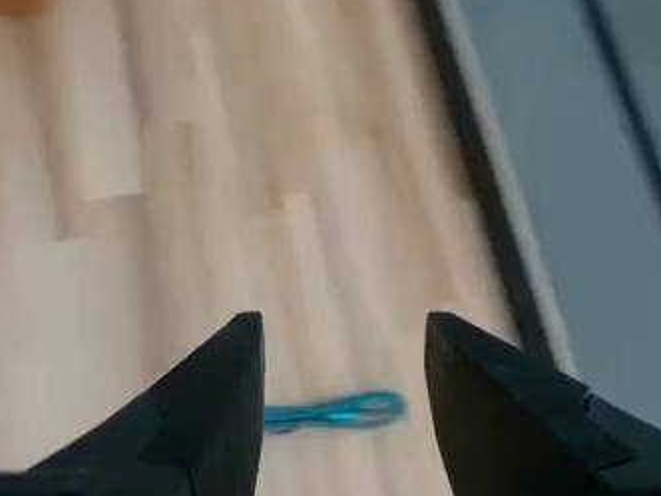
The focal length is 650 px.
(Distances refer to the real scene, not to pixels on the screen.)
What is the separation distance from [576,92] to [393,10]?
1.256 m

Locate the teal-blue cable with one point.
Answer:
(333, 411)

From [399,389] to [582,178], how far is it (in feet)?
4.218

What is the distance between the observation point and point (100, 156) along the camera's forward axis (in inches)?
17.77

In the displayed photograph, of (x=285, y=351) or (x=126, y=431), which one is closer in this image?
(x=126, y=431)

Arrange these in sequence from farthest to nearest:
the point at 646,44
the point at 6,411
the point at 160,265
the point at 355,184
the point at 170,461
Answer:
the point at 646,44 > the point at 355,184 > the point at 160,265 > the point at 6,411 > the point at 170,461

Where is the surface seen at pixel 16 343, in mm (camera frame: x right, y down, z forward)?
(-203, 62, 406)

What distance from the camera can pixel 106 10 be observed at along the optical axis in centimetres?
48.0

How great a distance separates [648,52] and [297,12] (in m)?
1.552

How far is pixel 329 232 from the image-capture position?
19.12 inches

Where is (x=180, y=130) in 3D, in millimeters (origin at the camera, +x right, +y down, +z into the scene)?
(-113, -88, 473)

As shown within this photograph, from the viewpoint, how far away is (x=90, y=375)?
1.359 feet

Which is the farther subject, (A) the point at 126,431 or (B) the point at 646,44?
(B) the point at 646,44

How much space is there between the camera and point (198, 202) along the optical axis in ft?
1.519

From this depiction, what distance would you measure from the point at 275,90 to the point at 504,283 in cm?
23.5

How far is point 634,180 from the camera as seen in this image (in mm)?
1640

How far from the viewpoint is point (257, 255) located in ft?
1.529

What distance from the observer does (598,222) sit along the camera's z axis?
5.178 ft
